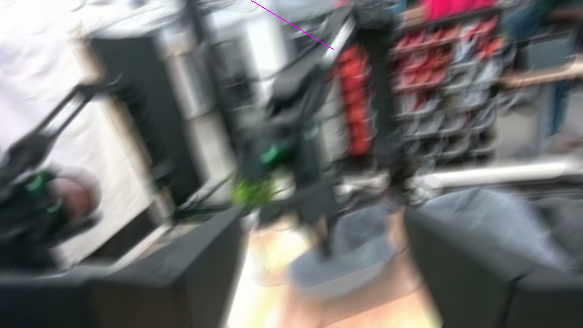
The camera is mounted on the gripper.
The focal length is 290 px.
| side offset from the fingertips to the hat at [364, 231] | Right by 10 cm. |
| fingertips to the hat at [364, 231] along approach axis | 31 cm. |
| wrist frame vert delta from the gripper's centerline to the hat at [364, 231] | Down by 21 cm. |
